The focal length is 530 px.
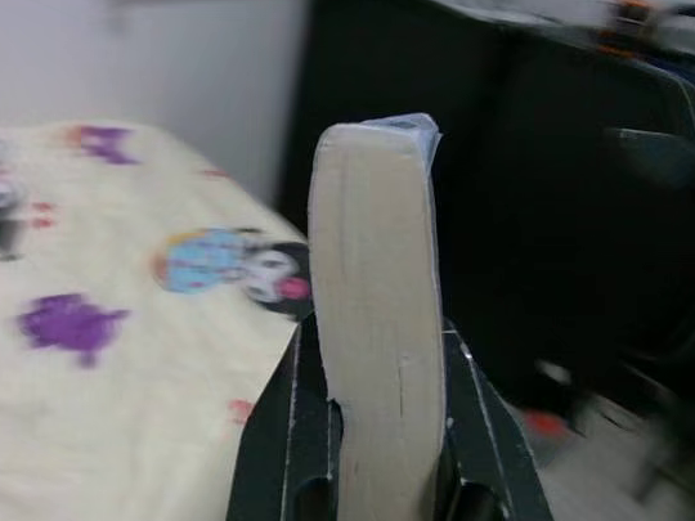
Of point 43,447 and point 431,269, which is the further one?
point 43,447

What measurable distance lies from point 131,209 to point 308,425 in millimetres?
768

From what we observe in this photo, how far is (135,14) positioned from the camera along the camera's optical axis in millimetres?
906

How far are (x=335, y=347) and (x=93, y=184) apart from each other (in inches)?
32.83

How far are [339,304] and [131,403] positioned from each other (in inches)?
19.02

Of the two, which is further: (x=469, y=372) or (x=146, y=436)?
(x=146, y=436)

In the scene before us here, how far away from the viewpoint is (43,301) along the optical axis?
56.0 cm

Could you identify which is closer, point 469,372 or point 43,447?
point 469,372

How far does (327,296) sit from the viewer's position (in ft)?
0.251

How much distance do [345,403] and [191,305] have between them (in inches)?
22.35

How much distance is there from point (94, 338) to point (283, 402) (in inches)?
20.71

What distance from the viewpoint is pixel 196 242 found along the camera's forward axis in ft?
2.372

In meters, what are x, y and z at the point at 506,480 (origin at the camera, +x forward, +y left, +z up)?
(0.066, -0.020, -0.027)

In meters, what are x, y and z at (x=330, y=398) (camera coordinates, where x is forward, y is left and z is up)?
(0.074, 0.003, -0.019)

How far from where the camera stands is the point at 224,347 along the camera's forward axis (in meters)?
0.568

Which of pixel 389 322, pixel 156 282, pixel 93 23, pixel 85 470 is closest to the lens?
pixel 389 322

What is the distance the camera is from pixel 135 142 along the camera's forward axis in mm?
914

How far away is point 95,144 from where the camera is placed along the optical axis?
0.883m

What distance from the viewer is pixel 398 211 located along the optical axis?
0.246ft

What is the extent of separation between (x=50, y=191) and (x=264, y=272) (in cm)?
36.5

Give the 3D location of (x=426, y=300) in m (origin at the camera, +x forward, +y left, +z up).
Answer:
(0.074, -0.011, -0.005)

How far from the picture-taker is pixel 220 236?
742mm

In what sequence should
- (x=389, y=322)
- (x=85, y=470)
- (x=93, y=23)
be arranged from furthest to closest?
(x=93, y=23) → (x=85, y=470) → (x=389, y=322)
